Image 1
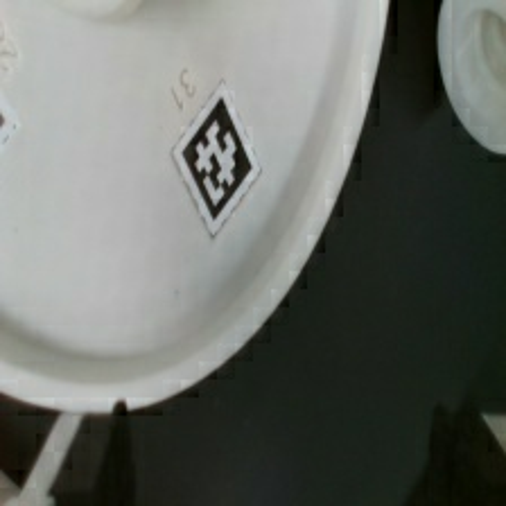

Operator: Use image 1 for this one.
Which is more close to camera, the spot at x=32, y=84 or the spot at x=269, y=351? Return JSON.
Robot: {"estimate": "spot at x=32, y=84"}
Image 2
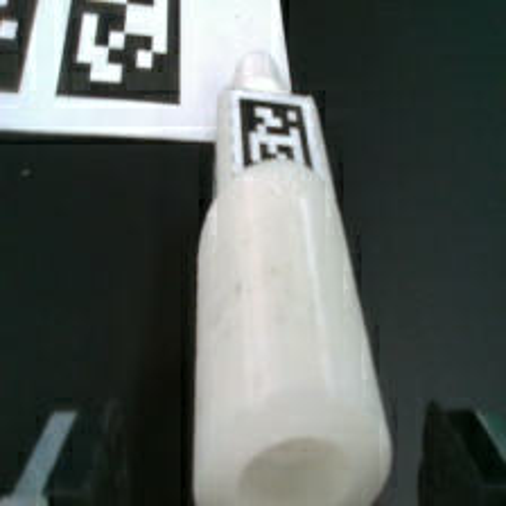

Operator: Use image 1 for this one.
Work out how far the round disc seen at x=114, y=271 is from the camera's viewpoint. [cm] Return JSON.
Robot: {"estimate_cm": 14.1}
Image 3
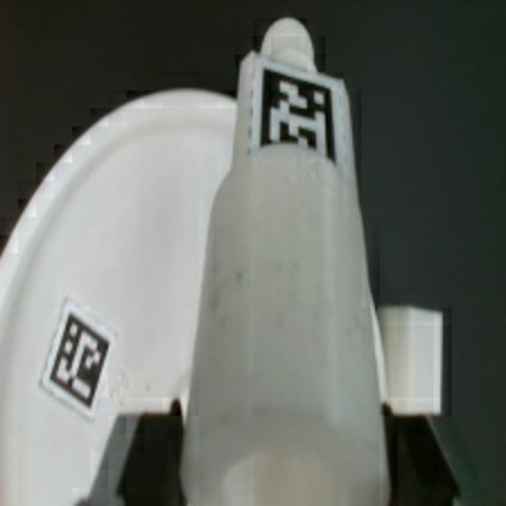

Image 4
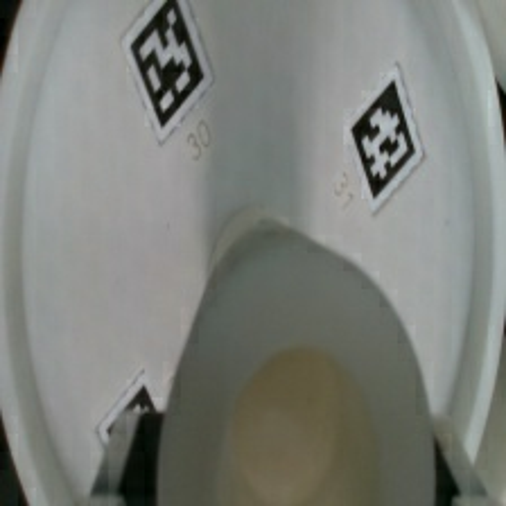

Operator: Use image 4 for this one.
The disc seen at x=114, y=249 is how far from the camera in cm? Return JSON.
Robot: {"estimate_cm": 14.3}
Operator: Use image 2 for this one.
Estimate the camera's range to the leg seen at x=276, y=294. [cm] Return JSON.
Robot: {"estimate_cm": 7.5}
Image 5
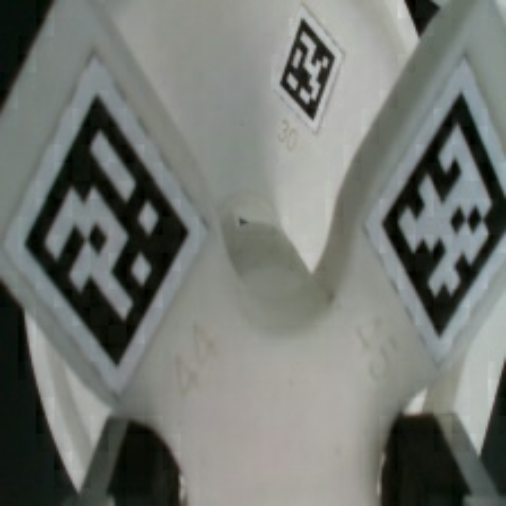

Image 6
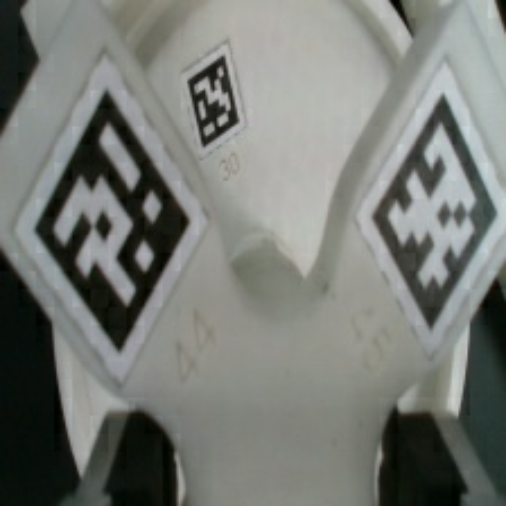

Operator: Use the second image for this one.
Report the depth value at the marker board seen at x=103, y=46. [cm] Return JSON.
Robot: {"estimate_cm": 15.3}
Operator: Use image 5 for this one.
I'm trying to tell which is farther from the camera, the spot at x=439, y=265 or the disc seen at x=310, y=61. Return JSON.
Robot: {"estimate": "disc seen at x=310, y=61"}
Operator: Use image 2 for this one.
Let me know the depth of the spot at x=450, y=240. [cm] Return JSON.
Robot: {"estimate_cm": 14.9}
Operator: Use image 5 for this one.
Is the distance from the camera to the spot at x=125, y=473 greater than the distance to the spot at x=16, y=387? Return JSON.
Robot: {"estimate": false}
